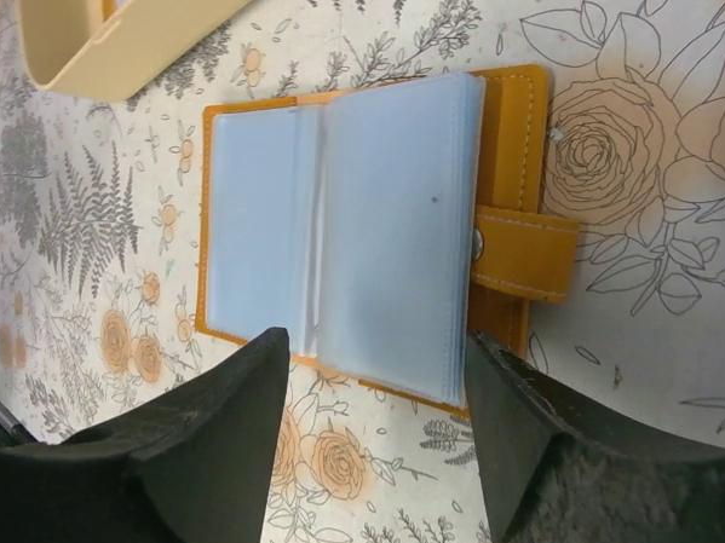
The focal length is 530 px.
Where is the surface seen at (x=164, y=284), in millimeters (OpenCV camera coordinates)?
(-105, 7, 281)

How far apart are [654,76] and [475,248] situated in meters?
0.062

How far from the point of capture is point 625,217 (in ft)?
0.431

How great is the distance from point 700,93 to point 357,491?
0.544 feet

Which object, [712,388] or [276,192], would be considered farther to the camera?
[276,192]

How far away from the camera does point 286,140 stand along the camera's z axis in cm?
20.2

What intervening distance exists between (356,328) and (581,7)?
0.115m

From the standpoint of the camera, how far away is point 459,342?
151 mm

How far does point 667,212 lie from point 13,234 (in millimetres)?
476

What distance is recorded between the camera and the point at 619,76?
131mm

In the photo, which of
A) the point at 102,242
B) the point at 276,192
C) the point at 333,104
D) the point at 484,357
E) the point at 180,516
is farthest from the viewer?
the point at 102,242

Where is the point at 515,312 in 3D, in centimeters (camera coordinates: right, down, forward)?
(4.4, 1.2, 14.9)

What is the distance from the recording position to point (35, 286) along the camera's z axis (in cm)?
40.6

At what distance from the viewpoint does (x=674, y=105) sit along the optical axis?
0.123m

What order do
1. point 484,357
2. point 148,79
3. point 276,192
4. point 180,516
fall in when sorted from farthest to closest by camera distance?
point 148,79 > point 276,192 > point 484,357 > point 180,516

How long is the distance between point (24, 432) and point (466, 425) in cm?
42.3

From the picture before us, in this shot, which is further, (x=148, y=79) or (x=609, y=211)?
(x=148, y=79)

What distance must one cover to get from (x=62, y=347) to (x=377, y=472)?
0.290 m

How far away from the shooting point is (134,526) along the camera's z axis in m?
0.058

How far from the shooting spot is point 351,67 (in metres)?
0.191

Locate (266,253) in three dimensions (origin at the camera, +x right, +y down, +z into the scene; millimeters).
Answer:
(-38, -7, 211)

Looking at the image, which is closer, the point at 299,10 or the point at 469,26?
the point at 469,26

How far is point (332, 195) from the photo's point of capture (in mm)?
184
